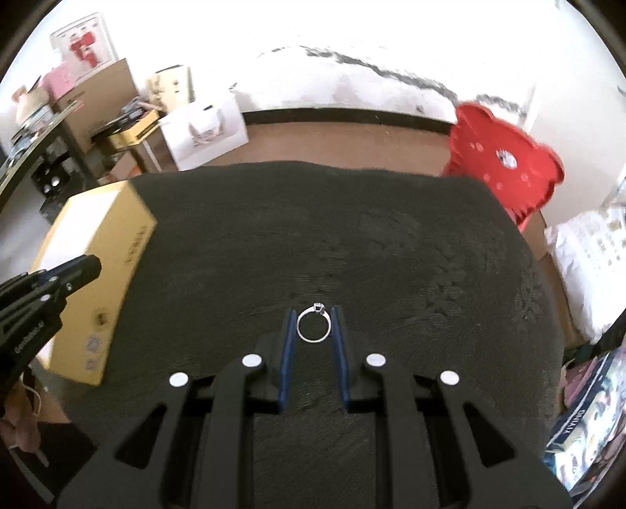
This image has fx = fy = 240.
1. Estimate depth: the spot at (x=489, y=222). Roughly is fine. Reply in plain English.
The depth is 33 cm.
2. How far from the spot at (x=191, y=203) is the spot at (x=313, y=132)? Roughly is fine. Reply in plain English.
My estimate is 116 cm.
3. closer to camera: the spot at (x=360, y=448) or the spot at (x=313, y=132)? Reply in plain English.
It's the spot at (x=360, y=448).
